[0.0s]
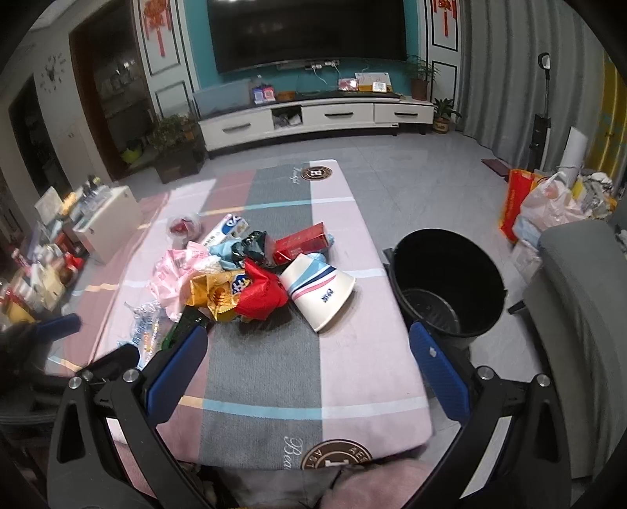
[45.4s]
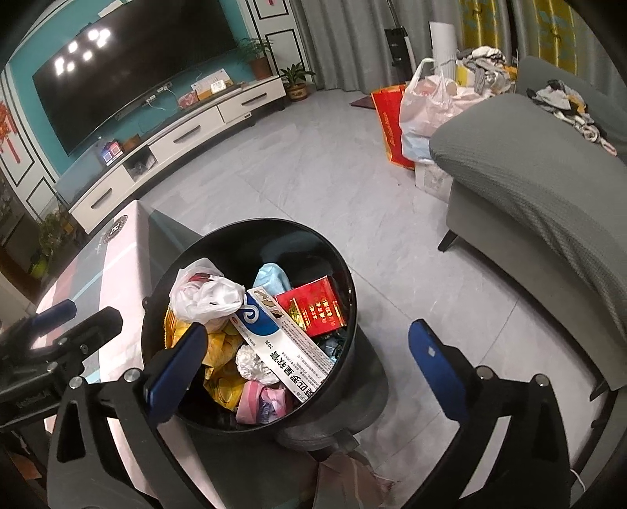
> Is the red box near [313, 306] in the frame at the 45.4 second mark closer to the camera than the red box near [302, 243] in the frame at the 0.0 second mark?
yes
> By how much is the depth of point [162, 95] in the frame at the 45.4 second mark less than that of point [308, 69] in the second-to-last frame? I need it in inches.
10.6 in
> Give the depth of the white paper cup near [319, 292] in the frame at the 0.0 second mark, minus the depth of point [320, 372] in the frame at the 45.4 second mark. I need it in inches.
4.1 in
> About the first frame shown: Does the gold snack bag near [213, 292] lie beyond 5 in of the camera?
yes
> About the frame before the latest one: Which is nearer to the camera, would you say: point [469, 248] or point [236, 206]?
point [469, 248]
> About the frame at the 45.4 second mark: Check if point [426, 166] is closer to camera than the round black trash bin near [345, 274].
no
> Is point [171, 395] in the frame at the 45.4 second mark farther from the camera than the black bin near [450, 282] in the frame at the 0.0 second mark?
no
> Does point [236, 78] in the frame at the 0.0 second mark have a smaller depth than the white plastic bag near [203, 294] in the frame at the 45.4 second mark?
no
